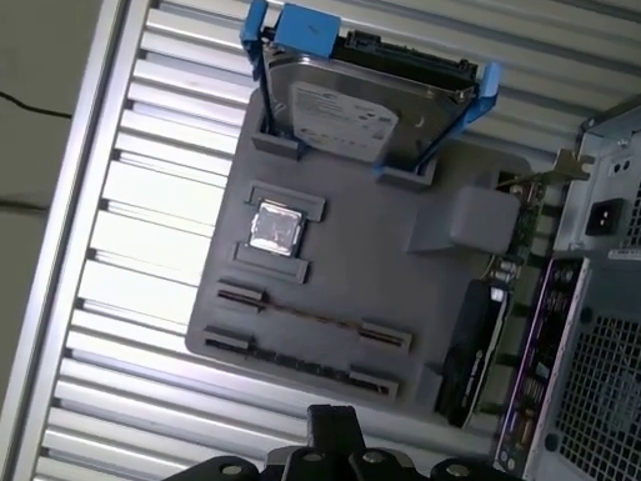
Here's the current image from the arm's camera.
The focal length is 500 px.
**Question:** distance from camera to the spot at pixel x=66, y=296?
(a) 367 mm
(b) 144 mm
(c) 230 mm
(d) 586 mm
**Answer:** a

**Question:** what is distance between the spot at pixel x=59, y=46 and the spot at pixel x=66, y=296
(a) 735 mm
(b) 1038 mm
**Answer:** b

**Question:** From where this photo was taken, how far away is the spot at pixel x=579, y=93?
(a) 270 mm
(b) 389 mm
**Answer:** b

**Question:** what depth is the spot at pixel x=520, y=23 at
(a) 390 mm
(b) 264 mm
**Answer:** a

**Question:** Work out how far the spot at pixel x=114, y=23 is from the camera's viewpoint.
(a) 174 mm
(b) 375 mm
**Answer:** b

**Question:** Tell me the distance between the camera and the spot at pixel x=106, y=89.
(a) 217 mm
(b) 124 mm
(c) 379 mm
**Answer:** c

**Question:** What's the z-distance of the spot at pixel x=619, y=409 from the camera?
(a) 259 mm
(b) 53 mm
(c) 153 mm
(d) 90 mm
**Answer:** a

**Question:** What is the depth value of the spot at pixel x=59, y=46?
(a) 1166 mm
(b) 1669 mm
**Answer:** a

